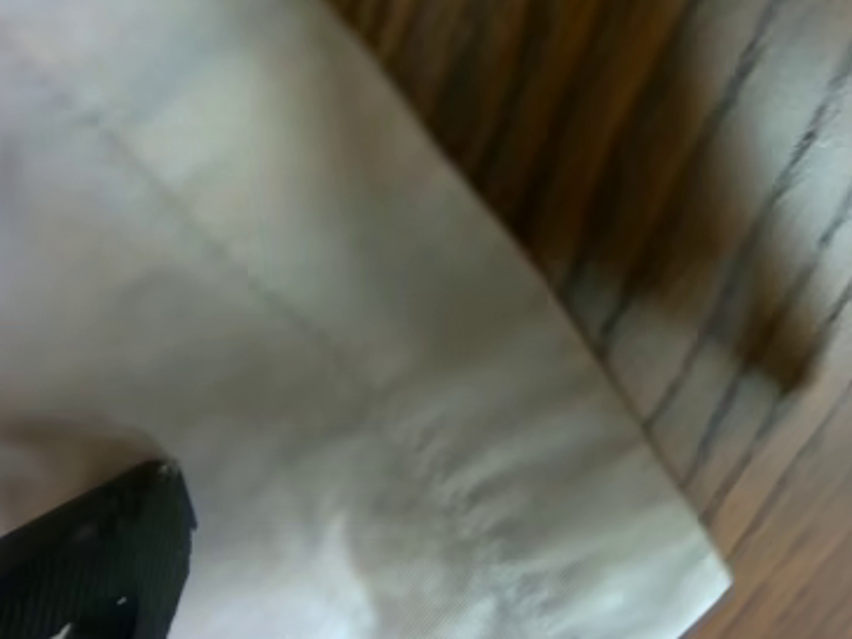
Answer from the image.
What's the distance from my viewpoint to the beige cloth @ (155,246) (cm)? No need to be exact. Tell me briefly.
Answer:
Looks like 9 centimetres.
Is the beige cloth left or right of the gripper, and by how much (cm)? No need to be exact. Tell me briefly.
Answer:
From here, 4 centimetres left.
